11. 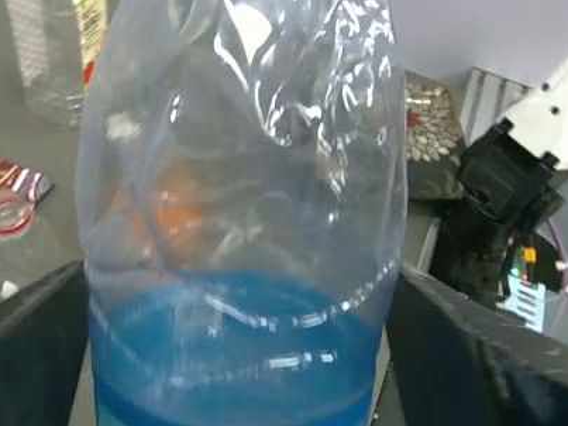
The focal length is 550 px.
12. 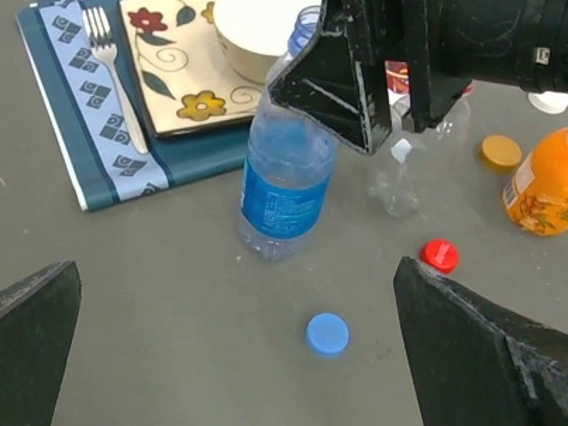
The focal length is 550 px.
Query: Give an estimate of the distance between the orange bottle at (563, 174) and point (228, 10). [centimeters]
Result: I get 32.8 centimetres.
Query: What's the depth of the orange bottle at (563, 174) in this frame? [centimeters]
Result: Close to 45.6 centimetres.
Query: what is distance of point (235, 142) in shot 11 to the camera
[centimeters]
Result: 8.9 centimetres from the camera.
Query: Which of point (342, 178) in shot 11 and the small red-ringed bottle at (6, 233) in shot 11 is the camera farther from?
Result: The small red-ringed bottle at (6, 233) in shot 11 is the more distant one.
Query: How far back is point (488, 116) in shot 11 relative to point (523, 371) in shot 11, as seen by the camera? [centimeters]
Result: 67.1 centimetres behind.
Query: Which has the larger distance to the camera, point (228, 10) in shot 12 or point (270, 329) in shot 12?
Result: The more distant is point (228, 10) in shot 12.
